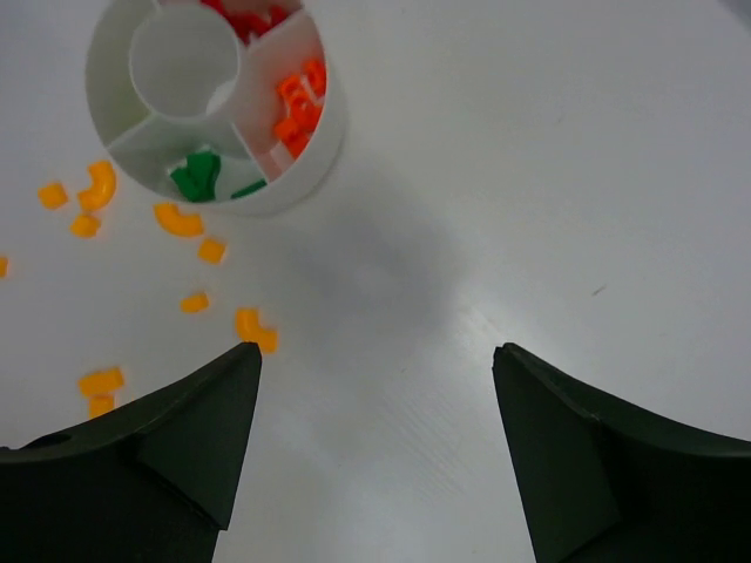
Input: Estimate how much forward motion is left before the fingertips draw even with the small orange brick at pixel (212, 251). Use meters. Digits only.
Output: 0.179
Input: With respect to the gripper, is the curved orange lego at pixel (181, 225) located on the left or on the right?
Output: left
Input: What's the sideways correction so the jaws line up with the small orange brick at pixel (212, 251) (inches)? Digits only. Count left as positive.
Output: 5.1
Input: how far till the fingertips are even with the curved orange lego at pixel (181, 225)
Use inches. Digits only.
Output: 7.7
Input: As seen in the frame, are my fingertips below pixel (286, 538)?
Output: no
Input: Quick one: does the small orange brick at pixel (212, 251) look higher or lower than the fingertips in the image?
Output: higher
